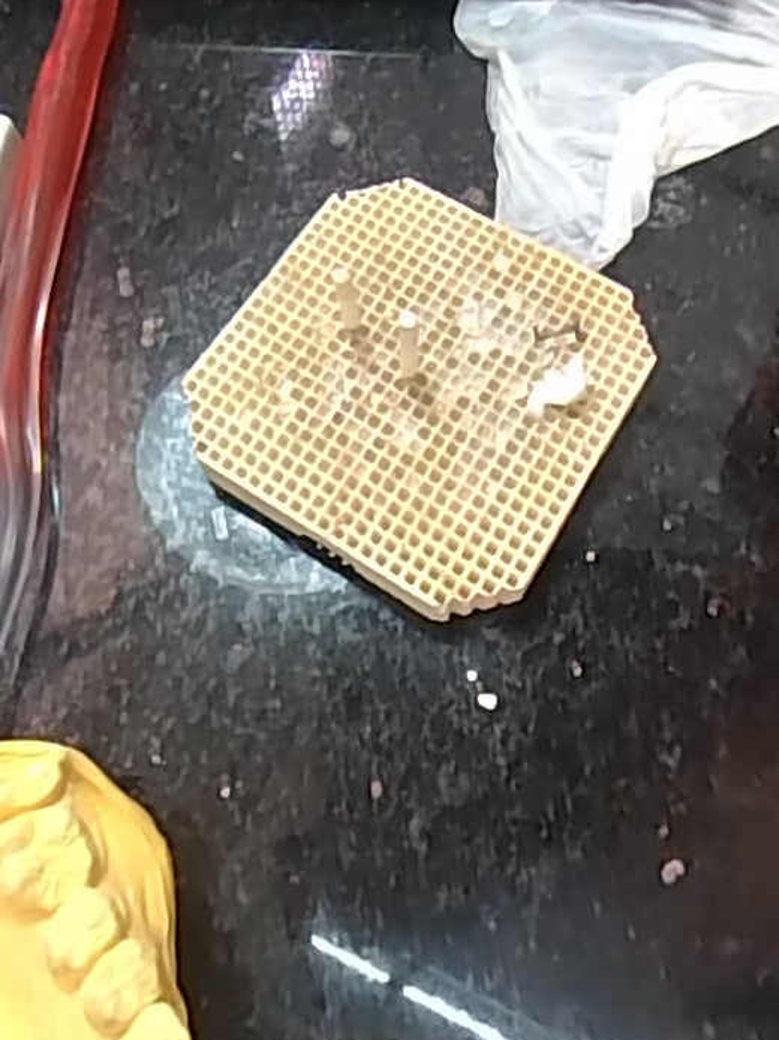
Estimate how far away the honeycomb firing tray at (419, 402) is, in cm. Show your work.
Endpoints: (245, 299), (583, 494)
Actual size ≈ 6.7 cm
Size in the image = √((583 − 245)² + (494 − 299)²) = 390 px
Focal length ≈ 1010 px
Distance from the camera = focal length × actual size ÷ size in the image = 1010 × 6.7 ÷ 390 = 17.4 cm
